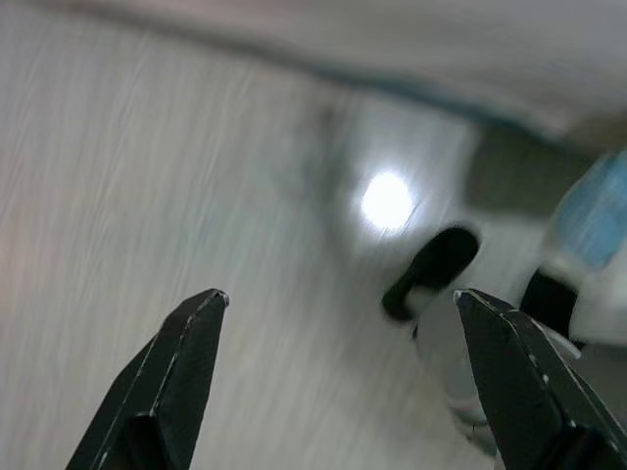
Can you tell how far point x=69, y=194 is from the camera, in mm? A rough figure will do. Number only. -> 736
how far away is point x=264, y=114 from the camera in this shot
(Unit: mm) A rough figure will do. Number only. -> 650
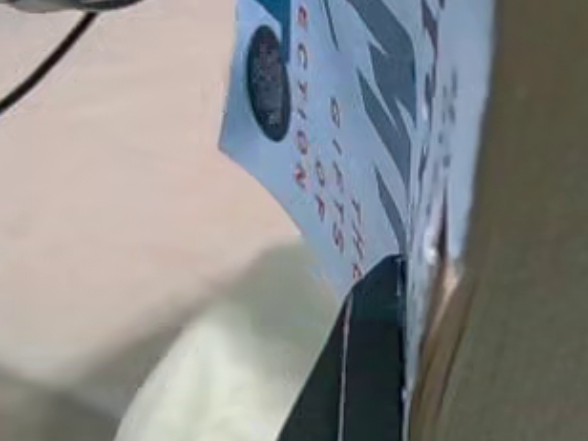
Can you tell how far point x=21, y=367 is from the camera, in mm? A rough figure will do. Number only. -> 629
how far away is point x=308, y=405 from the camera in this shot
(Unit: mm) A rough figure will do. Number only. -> 76
